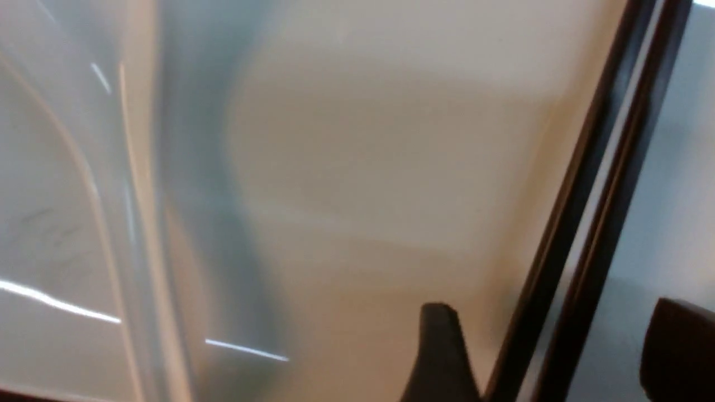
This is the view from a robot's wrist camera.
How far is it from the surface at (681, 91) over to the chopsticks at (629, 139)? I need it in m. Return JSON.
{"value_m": 0.017}
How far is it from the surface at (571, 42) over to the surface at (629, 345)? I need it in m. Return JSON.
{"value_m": 0.085}
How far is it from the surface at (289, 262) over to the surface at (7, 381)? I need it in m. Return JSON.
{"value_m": 0.090}
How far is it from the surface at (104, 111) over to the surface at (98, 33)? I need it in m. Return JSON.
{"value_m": 0.018}
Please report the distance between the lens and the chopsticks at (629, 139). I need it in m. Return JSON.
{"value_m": 0.125}
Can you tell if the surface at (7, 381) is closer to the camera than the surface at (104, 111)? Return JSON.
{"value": false}
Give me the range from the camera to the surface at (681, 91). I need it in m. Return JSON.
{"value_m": 0.124}
